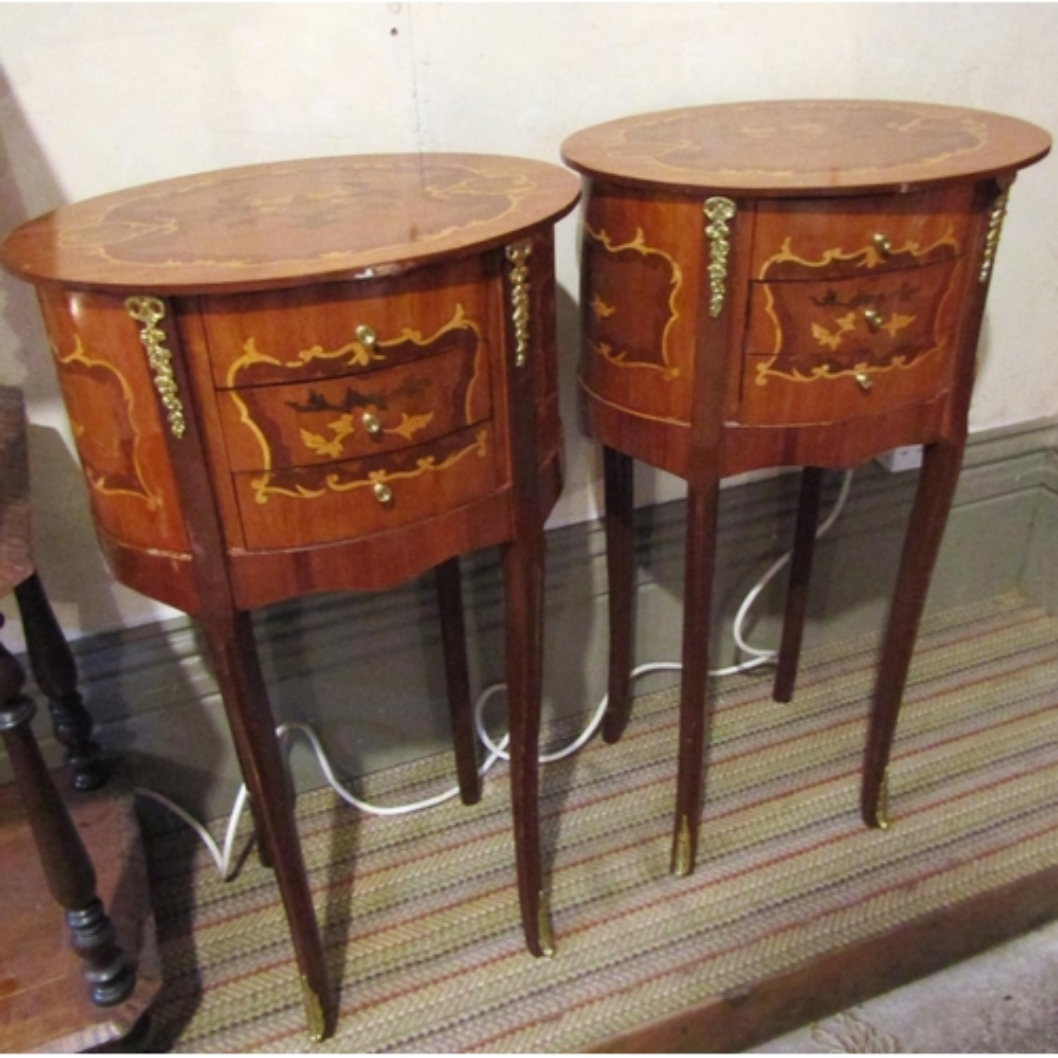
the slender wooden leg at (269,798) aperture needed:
4 centimeters
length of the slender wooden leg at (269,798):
41 centimeters
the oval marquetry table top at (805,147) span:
47 centimeters
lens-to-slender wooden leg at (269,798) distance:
142 centimeters
